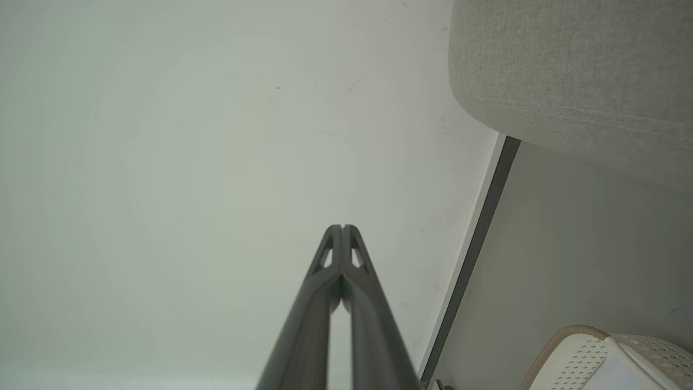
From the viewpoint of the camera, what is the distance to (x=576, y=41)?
0.162m

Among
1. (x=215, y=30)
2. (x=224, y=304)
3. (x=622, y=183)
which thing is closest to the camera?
(x=622, y=183)

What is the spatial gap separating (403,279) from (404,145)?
399 millimetres

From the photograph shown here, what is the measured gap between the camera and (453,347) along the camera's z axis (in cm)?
92.8

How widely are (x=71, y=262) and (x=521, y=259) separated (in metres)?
1.231

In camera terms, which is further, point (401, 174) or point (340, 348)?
point (340, 348)

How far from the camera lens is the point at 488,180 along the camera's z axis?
0.678 meters

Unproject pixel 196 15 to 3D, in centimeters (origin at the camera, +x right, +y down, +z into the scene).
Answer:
(-29.7, -39.9, 50.9)

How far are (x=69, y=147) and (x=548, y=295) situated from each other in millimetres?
1152

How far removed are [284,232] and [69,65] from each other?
0.592m

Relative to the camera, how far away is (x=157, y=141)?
60.7 centimetres

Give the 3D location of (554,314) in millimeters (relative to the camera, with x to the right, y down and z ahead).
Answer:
(443, 208, 541)

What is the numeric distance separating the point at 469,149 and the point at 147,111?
0.755 m

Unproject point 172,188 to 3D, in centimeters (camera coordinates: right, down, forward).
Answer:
(-43.2, -7.0, 65.5)

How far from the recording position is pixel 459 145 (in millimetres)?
641

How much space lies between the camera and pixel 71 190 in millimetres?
642

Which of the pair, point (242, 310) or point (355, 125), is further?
point (242, 310)

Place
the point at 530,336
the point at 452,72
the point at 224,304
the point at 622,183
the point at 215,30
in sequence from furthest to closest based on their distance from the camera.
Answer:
1. the point at 224,304
2. the point at 530,336
3. the point at 215,30
4. the point at 622,183
5. the point at 452,72

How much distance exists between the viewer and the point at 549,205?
0.575m

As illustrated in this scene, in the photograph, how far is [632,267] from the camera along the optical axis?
1.310ft

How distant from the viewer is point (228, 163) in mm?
636

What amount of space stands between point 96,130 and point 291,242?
0.525 meters

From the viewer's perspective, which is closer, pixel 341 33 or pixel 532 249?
pixel 341 33
